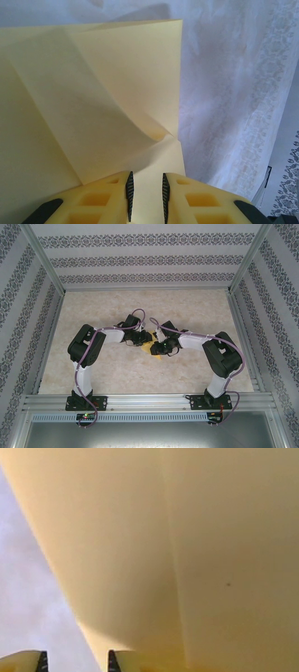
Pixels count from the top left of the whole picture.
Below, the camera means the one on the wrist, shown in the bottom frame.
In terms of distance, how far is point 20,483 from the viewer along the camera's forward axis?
0.109 metres

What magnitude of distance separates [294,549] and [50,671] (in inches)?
2.89

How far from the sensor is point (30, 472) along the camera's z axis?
0.107 metres

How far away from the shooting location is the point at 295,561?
3.37 inches

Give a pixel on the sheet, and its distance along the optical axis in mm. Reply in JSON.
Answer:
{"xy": [255, 512], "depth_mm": 86}

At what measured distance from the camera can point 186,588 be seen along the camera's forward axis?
97mm

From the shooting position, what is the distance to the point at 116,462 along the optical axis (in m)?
0.095

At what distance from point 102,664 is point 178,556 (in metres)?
0.037

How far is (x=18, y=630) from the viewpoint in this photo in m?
0.125

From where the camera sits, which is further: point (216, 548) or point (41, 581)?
point (41, 581)

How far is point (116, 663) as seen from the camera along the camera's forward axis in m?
0.085

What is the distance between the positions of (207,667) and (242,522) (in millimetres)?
33

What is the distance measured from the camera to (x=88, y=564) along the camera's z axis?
0.350ft

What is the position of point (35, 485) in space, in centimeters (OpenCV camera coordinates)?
(-2.9, -1.9, 10.7)

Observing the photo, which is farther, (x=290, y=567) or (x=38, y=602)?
(x=38, y=602)

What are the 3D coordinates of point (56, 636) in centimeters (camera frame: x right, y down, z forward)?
(-2.5, 2.0, 11.9)

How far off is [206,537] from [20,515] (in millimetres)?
50

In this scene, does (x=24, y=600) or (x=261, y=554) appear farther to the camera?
(x=24, y=600)
